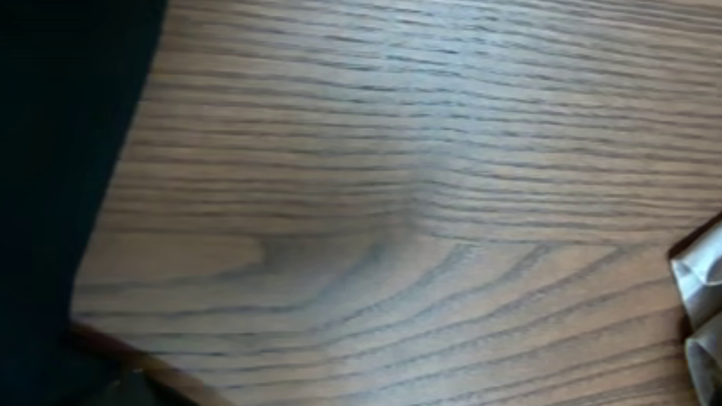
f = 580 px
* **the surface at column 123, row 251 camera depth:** 0.192 metres
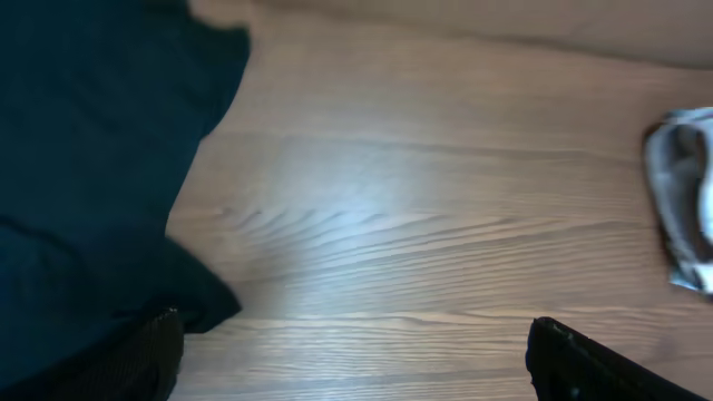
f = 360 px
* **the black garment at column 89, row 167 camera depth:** 0.359 metres
